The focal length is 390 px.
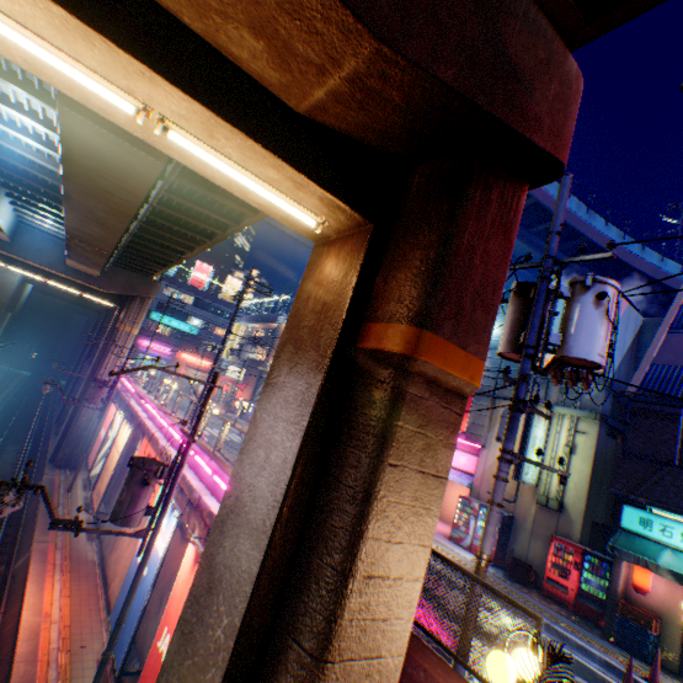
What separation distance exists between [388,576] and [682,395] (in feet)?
41.9

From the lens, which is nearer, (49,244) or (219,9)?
(219,9)

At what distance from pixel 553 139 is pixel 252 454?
5.67m

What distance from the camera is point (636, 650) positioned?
11.9 metres

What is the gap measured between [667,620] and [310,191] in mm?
16060

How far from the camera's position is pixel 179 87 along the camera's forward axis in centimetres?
371

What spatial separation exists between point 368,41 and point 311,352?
3.39 m

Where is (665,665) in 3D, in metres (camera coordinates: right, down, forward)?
(9.36, 9.32, 11.92)

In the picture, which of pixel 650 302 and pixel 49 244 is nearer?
pixel 49 244

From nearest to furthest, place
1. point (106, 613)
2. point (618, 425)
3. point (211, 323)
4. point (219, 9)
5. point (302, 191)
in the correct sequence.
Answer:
point (219, 9)
point (302, 191)
point (106, 613)
point (618, 425)
point (211, 323)

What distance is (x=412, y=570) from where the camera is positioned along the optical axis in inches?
183

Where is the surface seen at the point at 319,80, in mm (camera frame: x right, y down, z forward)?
(-226, -2655, 3870)

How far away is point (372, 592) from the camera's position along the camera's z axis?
432 centimetres

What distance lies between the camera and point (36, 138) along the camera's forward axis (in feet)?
41.5

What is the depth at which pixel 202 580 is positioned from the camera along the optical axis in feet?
17.4

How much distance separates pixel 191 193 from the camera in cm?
1385

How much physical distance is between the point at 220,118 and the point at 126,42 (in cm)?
97

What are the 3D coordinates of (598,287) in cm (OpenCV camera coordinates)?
(471, -101, 721)

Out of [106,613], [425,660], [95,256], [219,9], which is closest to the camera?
[219,9]

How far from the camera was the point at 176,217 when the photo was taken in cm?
1633

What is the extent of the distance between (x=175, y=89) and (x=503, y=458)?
7.22m

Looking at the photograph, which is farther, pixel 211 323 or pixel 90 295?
pixel 211 323

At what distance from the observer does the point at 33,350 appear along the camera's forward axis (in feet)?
246
